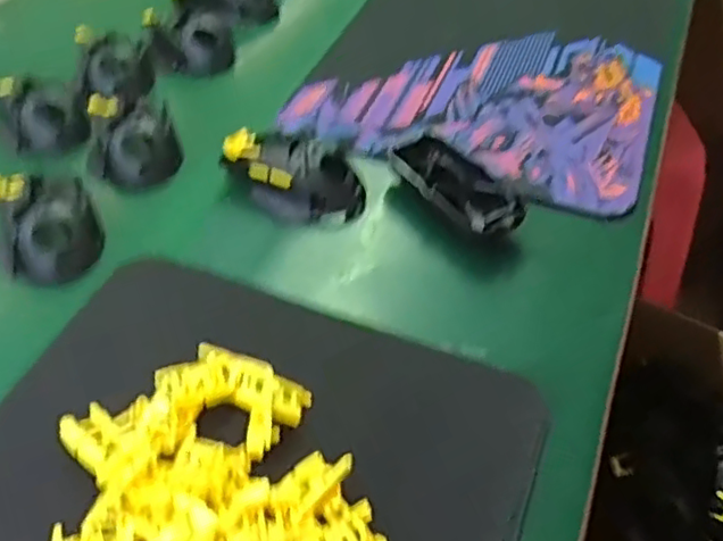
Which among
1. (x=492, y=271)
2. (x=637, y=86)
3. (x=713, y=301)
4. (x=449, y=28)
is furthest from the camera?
(x=713, y=301)

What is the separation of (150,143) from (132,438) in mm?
263

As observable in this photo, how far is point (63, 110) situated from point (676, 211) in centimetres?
84.5

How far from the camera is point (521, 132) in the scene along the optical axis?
0.597 meters

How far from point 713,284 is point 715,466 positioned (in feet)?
2.003

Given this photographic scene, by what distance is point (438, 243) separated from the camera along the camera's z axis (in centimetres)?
52.7

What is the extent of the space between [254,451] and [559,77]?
17.71 inches

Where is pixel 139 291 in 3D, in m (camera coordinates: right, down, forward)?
(-0.145, 0.014, 0.468)

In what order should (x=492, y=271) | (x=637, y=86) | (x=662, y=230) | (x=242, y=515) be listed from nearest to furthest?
(x=242, y=515) < (x=492, y=271) < (x=637, y=86) < (x=662, y=230)

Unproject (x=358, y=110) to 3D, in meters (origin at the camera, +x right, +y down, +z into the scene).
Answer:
(-0.002, -0.138, 0.622)

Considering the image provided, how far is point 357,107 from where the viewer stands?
2.049 ft

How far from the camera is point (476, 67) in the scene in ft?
2.176

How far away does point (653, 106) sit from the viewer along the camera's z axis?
2.045ft

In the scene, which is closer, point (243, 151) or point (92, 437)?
point (92, 437)

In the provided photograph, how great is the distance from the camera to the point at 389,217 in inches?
21.11

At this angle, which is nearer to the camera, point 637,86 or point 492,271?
point 492,271

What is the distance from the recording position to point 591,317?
0.478m

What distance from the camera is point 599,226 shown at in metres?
0.530

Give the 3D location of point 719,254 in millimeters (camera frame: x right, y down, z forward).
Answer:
(656, -30, 1319)

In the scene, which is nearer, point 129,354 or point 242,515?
point 242,515

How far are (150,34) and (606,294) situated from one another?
51.2 centimetres

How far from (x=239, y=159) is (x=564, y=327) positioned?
26.6 centimetres

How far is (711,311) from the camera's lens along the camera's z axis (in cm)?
139.6
